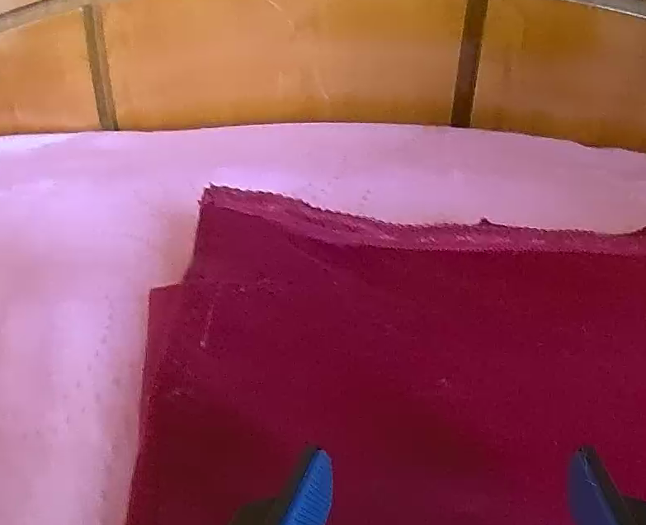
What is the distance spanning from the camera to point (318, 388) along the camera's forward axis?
0.186 meters

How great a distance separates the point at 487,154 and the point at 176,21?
1.083 feet

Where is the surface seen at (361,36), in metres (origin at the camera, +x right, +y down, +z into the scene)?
(0.027, -0.220, 0.467)

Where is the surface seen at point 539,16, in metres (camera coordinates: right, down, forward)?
(0.196, -0.251, 0.432)

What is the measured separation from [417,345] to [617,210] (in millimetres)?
246

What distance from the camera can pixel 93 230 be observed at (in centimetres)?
33.8

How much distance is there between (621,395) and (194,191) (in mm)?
312

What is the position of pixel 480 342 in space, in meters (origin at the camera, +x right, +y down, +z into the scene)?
(0.062, 0.031, 0.195)

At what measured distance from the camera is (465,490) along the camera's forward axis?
0.150 metres

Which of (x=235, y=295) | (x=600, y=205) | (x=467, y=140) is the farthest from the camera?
(x=467, y=140)

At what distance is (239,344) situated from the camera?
203mm

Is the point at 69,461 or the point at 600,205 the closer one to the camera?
the point at 69,461

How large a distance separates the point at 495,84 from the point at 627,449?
41.9cm

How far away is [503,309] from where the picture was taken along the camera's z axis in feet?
0.671

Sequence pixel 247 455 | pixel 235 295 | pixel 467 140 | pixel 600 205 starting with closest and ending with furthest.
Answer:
pixel 247 455, pixel 235 295, pixel 600 205, pixel 467 140

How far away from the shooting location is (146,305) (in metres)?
0.269

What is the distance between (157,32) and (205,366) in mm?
403

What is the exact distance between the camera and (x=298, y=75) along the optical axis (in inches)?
19.41

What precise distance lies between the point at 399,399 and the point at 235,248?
4.32 inches

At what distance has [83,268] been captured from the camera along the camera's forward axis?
0.989 feet

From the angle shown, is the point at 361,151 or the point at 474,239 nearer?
the point at 474,239

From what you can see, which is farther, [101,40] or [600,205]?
[101,40]

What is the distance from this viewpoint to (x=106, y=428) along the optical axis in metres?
0.205
